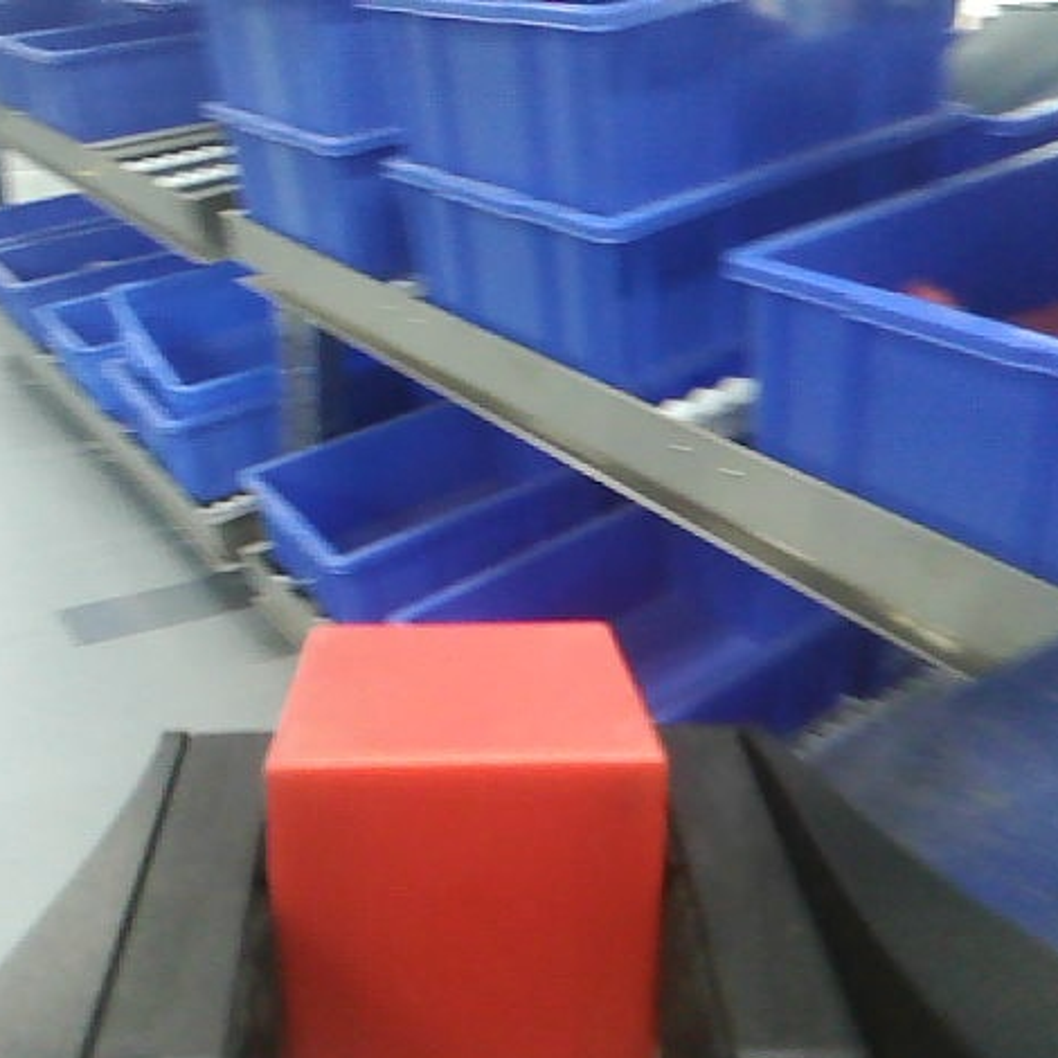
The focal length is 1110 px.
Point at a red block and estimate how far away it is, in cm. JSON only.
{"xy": [469, 775], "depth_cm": 8.9}
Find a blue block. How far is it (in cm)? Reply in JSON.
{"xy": [1029, 444], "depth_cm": 68.8}
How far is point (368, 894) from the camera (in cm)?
9.2
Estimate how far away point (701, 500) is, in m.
0.91
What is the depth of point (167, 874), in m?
0.09
